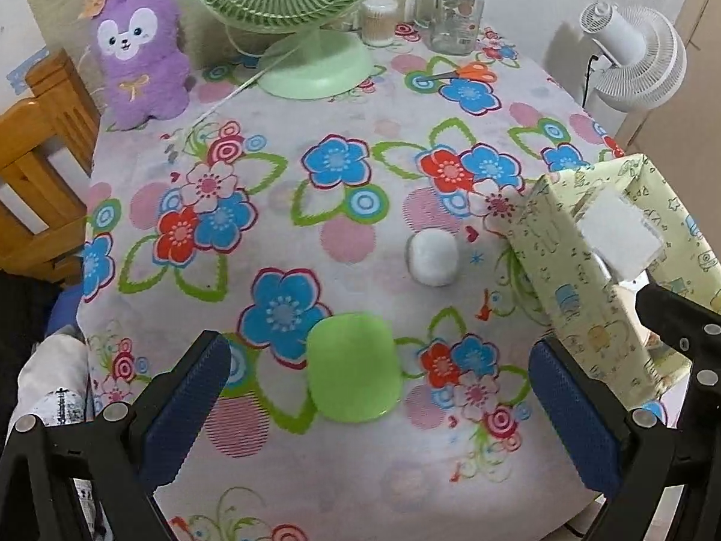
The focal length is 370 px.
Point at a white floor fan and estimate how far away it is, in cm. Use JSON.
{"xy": [638, 56], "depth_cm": 61.9}
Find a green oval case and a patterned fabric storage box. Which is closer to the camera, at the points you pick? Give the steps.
Green oval case: pixel (351, 365), depth ~ 28.3 cm
Patterned fabric storage box: pixel (583, 291), depth ~ 24.7 cm
Comparison: 24.7 < 28.3
Answer: patterned fabric storage box
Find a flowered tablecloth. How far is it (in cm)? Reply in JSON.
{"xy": [312, 465], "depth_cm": 24.3}
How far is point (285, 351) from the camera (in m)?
0.293
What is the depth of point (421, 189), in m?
0.388
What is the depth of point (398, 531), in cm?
21.5
